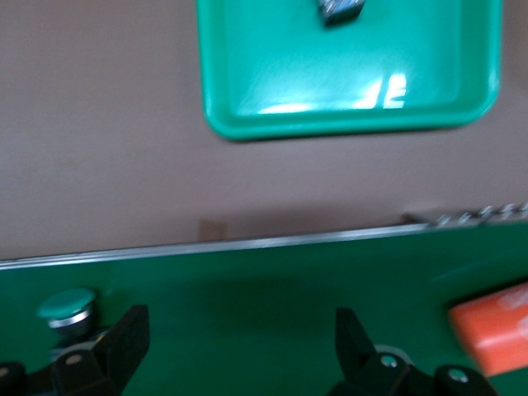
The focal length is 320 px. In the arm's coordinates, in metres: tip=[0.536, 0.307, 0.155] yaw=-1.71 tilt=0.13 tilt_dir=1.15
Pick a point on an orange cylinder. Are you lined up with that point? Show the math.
Orange cylinder: pixel (490, 323)
Spot straight below the gripper: (266, 265)
Gap right in the image ~ 0.160 m
Gap up in the image ~ -0.035 m
Image right, in the arm's axes = (cos(yaw), sin(yaw)) = (cos(-1.71), sin(-1.71)) = (-0.139, -0.990)
Image up, in the arm's axes = (-sin(yaw), cos(yaw)) = (0.990, -0.139)
Move = gap right * image right + gap up * image up = 0.160 * (-0.139, -0.990) + (-0.035) * (0.990, -0.139) = (-0.057, -0.154) m
Goal = tip + move = (0.536, 0.307) + (-0.057, -0.154) = (0.479, 0.153) m
Length of the move = sqrt((-0.057)**2 + (-0.154)**2) = 0.164 m
Lined up (within 0.02 m)? 0.164 >= 0.02, so no
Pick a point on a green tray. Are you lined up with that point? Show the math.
Green tray: pixel (415, 65)
Spot straight below the gripper: (266, 265)
Gap right in the image ~ 0.131 m
Gap up in the image ~ 0.170 m
Image right, in the arm's axes = (cos(yaw), sin(yaw)) = (cos(-1.71), sin(-1.71)) = (-0.139, -0.990)
Image up, in the arm's axes = (-sin(yaw), cos(yaw)) = (0.990, -0.139)
Move = gap right * image right + gap up * image up = 0.131 * (-0.139, -0.990) + 0.170 * (0.990, -0.139) = (0.150, -0.153) m
Goal = tip + move = (0.536, 0.307) + (0.150, -0.153) = (0.686, 0.154) m
Length of the move = sqrt(0.150**2 + (-0.153)**2) = 0.214 m
Lined up (within 0.02 m)? 0.214 >= 0.02, so no
